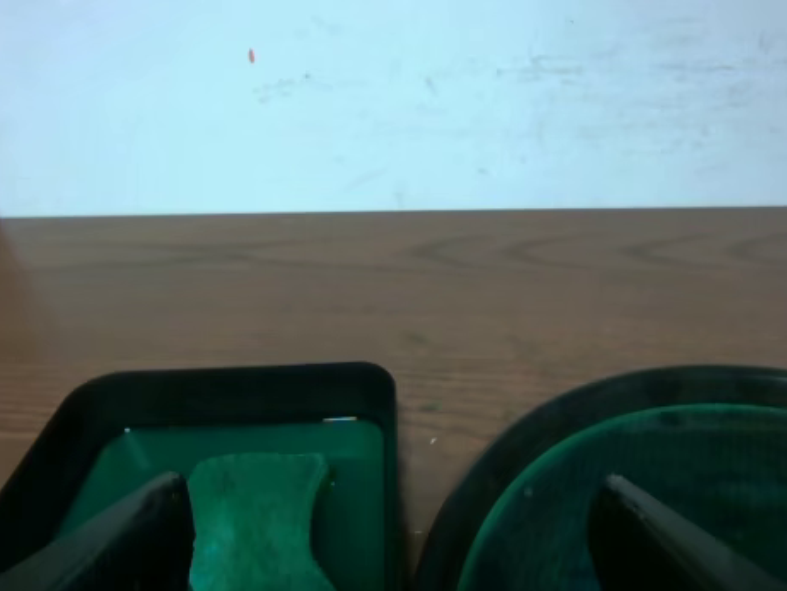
Input: Say the move that gets the fingers lined up with the green sponge.
Output: left 56 millimetres; down 131 millimetres
Input: What is the forward (approach-axis) distance from the jaw tips to the green sponge?
Output: ~88 millimetres
